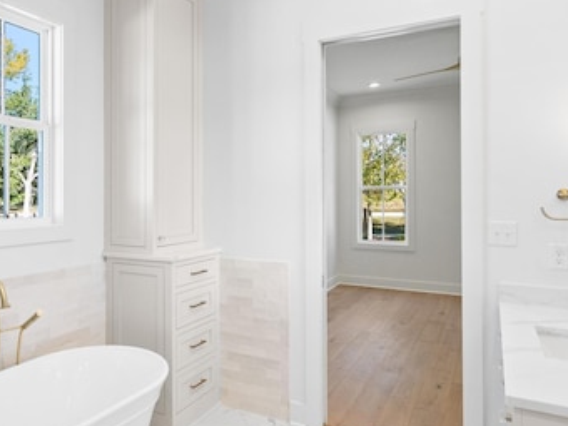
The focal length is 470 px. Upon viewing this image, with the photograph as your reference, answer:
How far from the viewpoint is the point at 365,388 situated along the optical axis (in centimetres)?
332

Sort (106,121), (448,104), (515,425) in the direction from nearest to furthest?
1. (515,425)
2. (106,121)
3. (448,104)

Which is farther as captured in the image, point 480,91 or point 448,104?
point 448,104

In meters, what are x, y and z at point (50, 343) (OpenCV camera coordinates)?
(-1.23, 0.69, 2.33)

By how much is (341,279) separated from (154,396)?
521 centimetres

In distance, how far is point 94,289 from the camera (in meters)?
2.60

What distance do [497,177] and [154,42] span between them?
1909 mm

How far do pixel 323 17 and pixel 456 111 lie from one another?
399 cm

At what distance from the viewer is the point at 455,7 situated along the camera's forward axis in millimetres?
2406

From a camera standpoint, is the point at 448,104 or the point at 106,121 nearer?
the point at 106,121

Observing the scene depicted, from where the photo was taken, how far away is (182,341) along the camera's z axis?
262 cm

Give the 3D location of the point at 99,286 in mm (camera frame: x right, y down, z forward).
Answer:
(-1094, 432, 2633)

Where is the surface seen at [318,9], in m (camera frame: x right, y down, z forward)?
(0.18, -1.17, 2.69)

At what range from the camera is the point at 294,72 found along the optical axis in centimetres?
275

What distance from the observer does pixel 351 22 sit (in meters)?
2.62

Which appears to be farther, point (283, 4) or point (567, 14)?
point (283, 4)

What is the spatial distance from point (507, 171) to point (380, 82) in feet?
12.7

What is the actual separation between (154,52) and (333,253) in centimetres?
476

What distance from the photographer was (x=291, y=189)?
2.78 m

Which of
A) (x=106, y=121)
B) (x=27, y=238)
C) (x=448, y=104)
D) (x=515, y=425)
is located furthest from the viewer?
(x=448, y=104)

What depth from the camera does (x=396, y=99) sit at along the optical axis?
6494 millimetres

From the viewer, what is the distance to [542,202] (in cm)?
229

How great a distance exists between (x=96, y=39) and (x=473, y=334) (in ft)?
8.48
